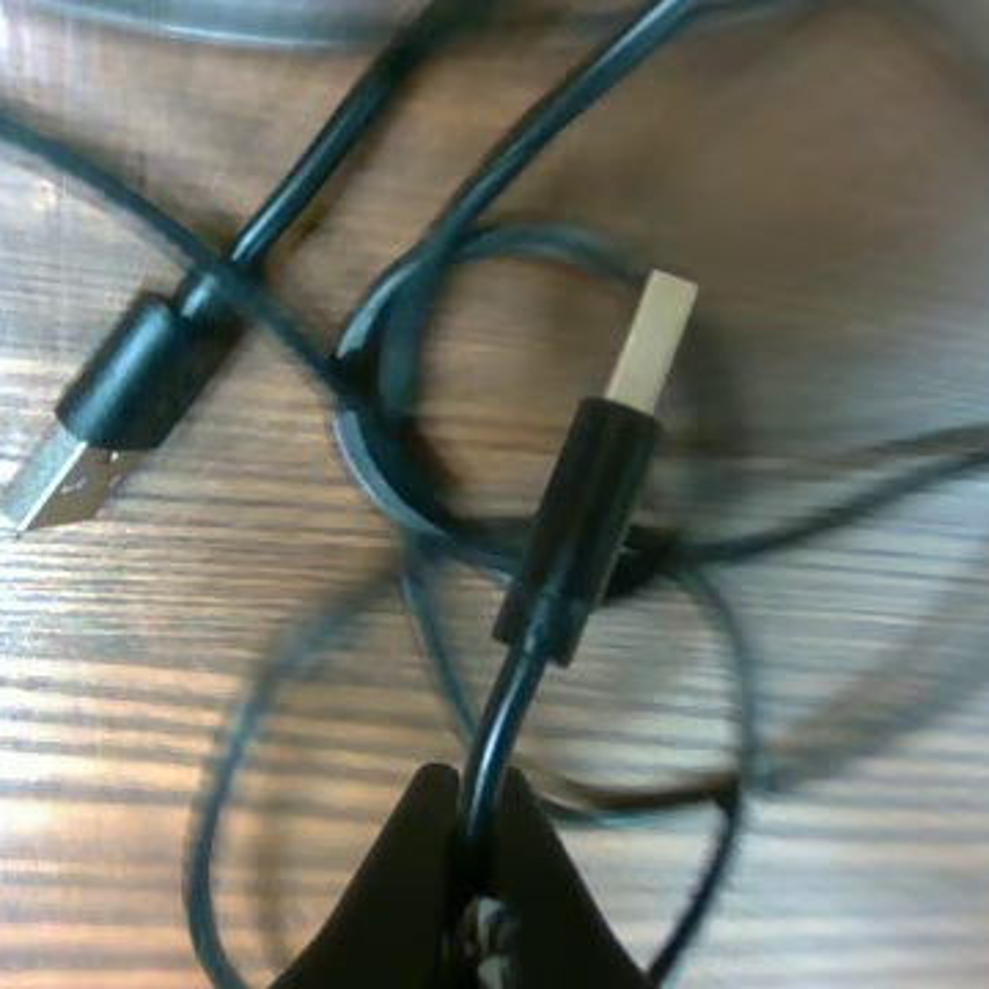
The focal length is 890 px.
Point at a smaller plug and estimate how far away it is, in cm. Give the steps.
Position in the image: (553, 594)
Opposite edges: (534, 648), (673, 278)
Size in pixels = sqrt((673 - 534)^2 + (648 - 278)^2) = 395 px
Real size: about 4.3 cm
Distance from the camera = focal length * real size / size in pixels = 890 * 4.3 / 395 = 9.7 cm
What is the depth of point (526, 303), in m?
0.104
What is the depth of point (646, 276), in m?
0.105
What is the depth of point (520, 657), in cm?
8.8
